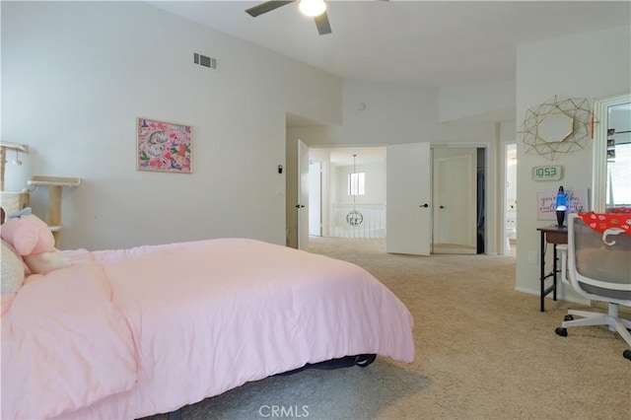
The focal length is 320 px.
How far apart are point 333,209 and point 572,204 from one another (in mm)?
6453

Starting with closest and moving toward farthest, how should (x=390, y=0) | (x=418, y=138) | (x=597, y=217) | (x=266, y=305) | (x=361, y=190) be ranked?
(x=266, y=305)
(x=597, y=217)
(x=390, y=0)
(x=418, y=138)
(x=361, y=190)

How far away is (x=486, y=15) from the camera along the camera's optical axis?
292 cm

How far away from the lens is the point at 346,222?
365 inches

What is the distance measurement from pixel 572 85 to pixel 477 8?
115 cm

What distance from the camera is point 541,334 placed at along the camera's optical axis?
218 cm

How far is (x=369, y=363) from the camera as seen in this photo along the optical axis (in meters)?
1.57

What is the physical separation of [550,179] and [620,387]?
6.79ft

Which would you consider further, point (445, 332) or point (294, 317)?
point (445, 332)

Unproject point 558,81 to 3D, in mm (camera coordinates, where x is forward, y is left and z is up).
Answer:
(3041, -2324, 1230)

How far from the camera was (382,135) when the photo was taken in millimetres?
5309

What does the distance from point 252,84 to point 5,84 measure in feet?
7.35

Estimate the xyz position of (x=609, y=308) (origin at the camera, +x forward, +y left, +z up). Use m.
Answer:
(2.15, -1.99, -0.66)

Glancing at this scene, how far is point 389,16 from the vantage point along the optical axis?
3.04 m

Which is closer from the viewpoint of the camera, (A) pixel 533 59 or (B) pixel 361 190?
(A) pixel 533 59

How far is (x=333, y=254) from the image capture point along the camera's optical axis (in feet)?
18.1

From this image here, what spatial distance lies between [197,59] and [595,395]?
13.3 feet

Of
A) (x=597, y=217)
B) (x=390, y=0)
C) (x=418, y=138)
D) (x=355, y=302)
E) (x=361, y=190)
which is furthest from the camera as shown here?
(x=361, y=190)

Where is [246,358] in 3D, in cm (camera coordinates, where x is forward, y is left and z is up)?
(114, 25, -53)

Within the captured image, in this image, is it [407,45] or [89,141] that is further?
[407,45]

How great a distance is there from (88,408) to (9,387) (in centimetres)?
20

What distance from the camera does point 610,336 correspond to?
2125mm

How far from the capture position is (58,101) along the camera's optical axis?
8.78 ft
